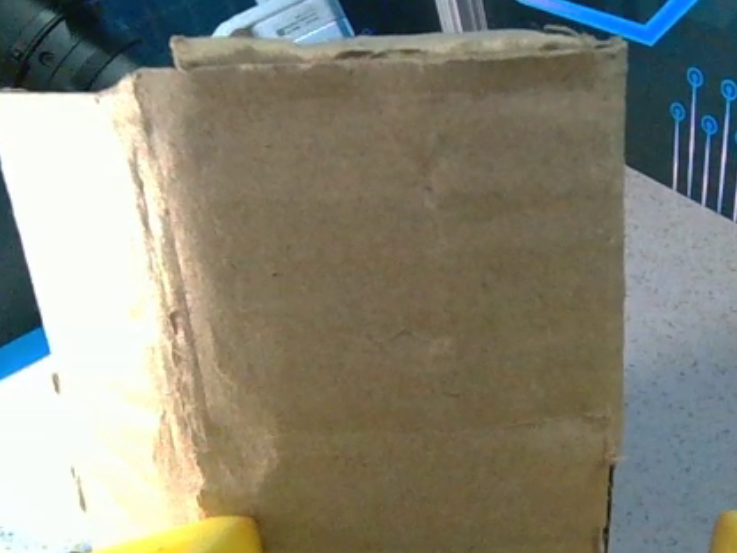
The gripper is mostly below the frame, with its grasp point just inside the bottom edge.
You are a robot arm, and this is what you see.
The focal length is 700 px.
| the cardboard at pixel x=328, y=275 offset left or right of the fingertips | left 18 millimeters |
